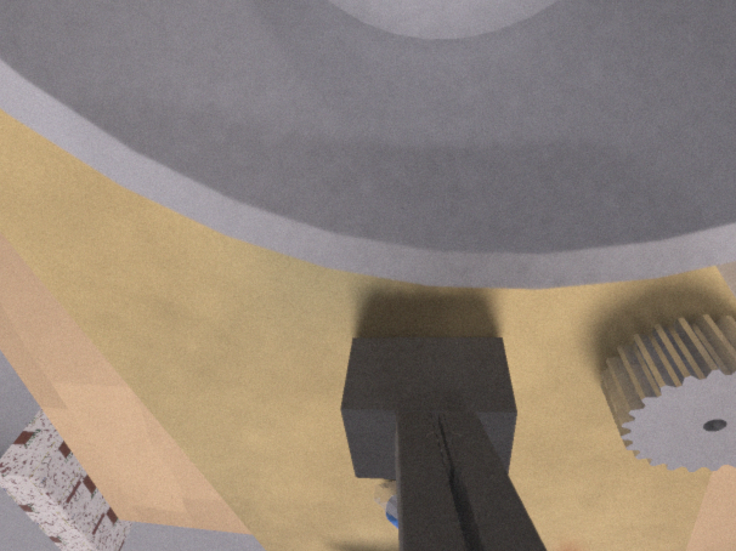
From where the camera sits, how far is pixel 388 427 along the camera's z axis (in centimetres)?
13.0

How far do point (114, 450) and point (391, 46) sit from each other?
0.22 m

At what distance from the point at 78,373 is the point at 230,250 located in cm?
9.9

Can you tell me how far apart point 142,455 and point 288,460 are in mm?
73

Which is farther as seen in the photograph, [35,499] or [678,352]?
[35,499]

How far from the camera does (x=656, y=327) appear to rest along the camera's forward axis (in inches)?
5.39

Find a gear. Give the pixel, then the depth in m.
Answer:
[683, 393], 0.125 m

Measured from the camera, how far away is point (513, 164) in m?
0.04

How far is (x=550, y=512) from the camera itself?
8.20 inches

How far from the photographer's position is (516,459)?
0.19 meters

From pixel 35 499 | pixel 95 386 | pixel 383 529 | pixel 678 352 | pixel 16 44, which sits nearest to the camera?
pixel 16 44

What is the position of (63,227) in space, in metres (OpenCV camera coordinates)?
(-0.093, -0.015, 0.137)

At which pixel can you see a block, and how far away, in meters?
[423, 386], 0.132 meters

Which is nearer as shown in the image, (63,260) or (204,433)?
(63,260)

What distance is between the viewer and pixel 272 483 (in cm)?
21.8

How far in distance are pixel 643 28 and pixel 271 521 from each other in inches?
10.29

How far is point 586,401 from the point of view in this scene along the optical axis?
161 mm

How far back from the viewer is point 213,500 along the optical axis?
9.25 inches

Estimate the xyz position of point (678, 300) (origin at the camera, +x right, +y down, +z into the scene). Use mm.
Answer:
(89, 7, 132)
